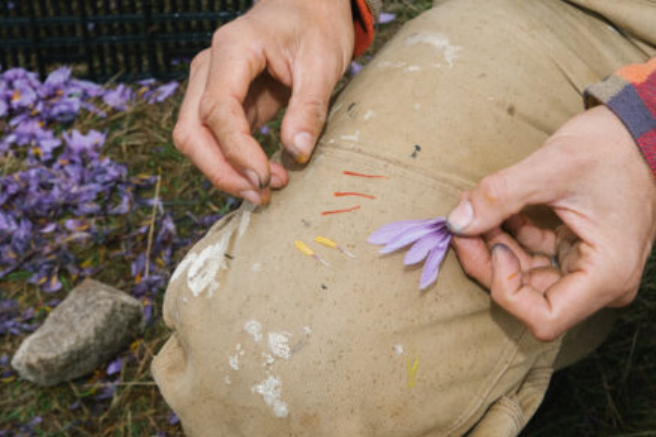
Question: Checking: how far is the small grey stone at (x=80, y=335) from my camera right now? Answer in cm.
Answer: Roughly 90.9 cm

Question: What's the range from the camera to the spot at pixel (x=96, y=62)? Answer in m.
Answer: Roughly 1.176 m

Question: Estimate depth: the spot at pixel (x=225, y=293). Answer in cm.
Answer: Roughly 67.5 cm

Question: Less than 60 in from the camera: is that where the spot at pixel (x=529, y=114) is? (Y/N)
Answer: Y

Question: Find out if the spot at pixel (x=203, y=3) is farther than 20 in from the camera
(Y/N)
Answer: Y

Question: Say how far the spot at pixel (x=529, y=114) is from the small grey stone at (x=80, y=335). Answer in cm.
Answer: Roughly 36.8 cm

